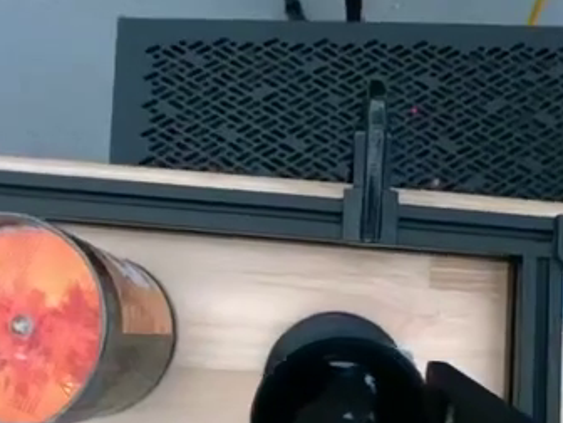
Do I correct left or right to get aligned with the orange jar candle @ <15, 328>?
Left
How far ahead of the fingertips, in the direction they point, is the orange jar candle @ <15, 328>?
58 mm
